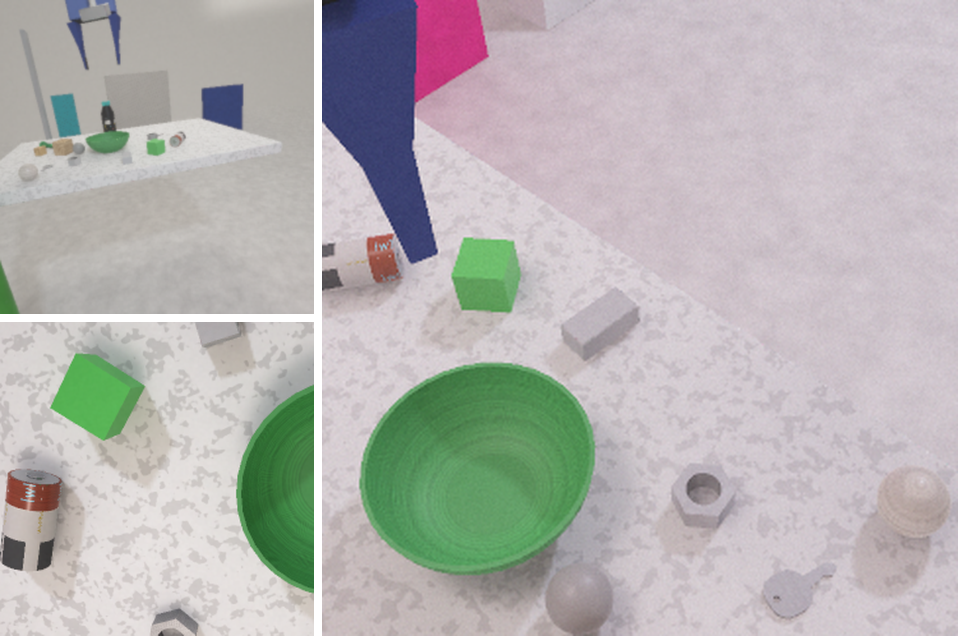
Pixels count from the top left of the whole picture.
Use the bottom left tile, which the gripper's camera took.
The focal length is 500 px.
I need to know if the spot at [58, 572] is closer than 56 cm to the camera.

yes

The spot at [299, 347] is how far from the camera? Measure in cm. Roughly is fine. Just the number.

31

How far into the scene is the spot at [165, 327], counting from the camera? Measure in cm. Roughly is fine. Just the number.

33

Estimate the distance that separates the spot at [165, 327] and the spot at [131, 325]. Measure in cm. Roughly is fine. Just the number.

2

